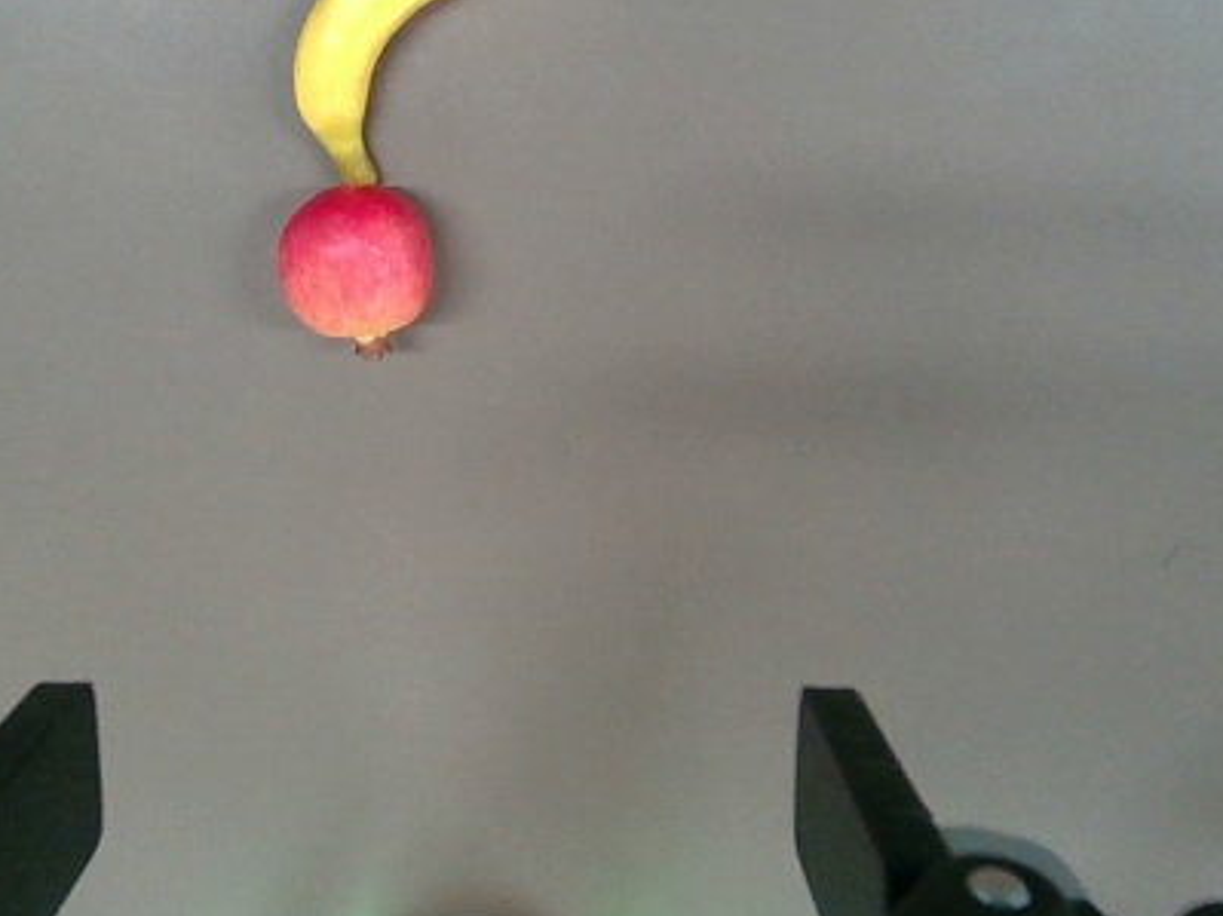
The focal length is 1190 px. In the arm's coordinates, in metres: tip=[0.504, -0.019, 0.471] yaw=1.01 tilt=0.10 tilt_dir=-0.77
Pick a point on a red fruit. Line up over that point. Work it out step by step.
Red fruit: at (360, 271)
Where the gripper would land: (519, 254)
Error right in the picture ≈ -0.075 m
Error up in the picture ≈ 0.003 m
Picture right, in the arm's axes = (cos(yaw), sin(yaw)) = (cos(1.01), sin(1.01)) = (0.532, 0.847)
Picture up, in the arm's axes = (-sin(yaw), cos(yaw)) = (-0.847, 0.532)
Move = error right · picture right + error up · picture up = -0.075 · (0.532, 0.847) + 0.003 · (-0.847, 0.532) = (-0.042, -0.062) m
Goal = tip + move = (0.504, -0.019) + (-0.042, -0.062) = (0.462, -0.081) m
Distance to move = √((-0.042)² + (-0.062)²) = 0.075 m
Lined up to begin with (within 0.02 m)? 0.075 ≥ 0.02, so no
